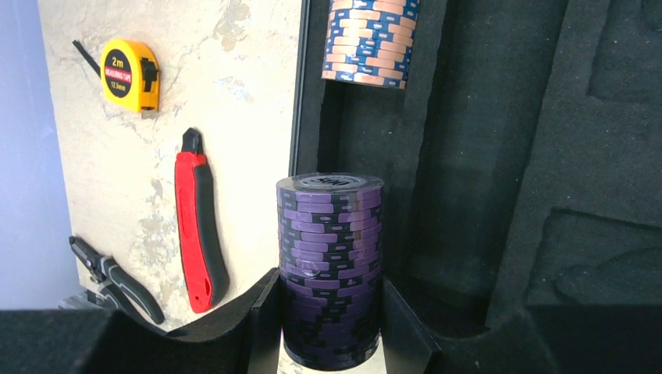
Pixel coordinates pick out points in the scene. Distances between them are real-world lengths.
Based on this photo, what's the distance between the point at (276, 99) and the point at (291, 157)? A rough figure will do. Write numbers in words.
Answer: Eight centimetres
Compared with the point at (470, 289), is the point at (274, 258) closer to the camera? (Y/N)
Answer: N
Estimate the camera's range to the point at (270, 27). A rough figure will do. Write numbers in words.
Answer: Twenty-three centimetres
